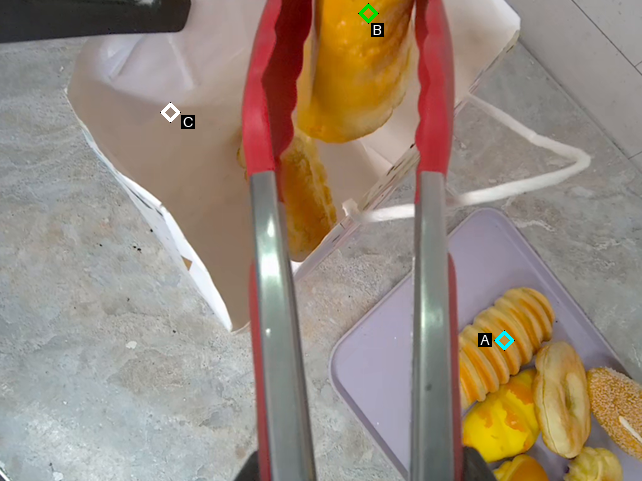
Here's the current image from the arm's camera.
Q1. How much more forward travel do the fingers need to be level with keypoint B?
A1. 7.8 cm

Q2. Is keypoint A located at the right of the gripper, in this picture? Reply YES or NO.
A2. YES

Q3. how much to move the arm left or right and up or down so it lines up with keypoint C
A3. Left: 9.9 cm, then up: 3.9 cm

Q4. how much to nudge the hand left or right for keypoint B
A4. Right: 0.4 cm

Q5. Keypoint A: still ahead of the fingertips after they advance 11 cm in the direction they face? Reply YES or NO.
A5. YES

